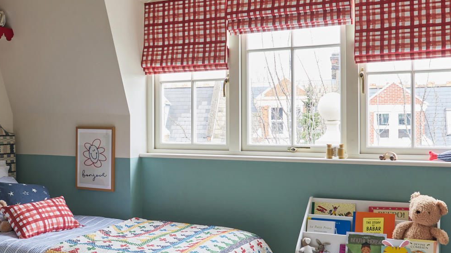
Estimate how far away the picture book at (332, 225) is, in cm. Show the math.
Endpoints: (307, 222), (352, 226)
Actual size ≈ 26.7 cm
Apparent size = √((352 - 307)² + (226 - 222)²) = 45 px
Focal length ≈ 490 px
Depth = focal length × actual size / apparent size = 490 × 26.7 / 45 = 290.7 cm
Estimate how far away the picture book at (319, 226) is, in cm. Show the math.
Endpoints: (306, 224), (335, 227)
Actual size ≈ 16.9 cm
Apparent size = √((335 - 306)² + (227 - 224)²) = 29 px
Depth = focal length × actual size / apparent size = 490 × 16.9 / 29 = 285.6 cm
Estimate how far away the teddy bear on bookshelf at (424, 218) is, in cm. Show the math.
Endpoints: (392, 236), (448, 236)
Actual size ≈ 29.6 cm
Apparent size = 448 - 392 = 56 px
Depth = focal length × actual size / apparent size = 490 × 29.6 / 56 = 259.0 cm
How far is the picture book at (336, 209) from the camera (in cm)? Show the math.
Endpoints: (312, 207), (355, 210)
Actual size ≈ 26.0 cm
Apparent size = √((355 - 312)² + (210 - 207)²) = 43 px
Depth = focal length × actual size / apparent size = 490 × 26.0 / 43 = 296.3 cm
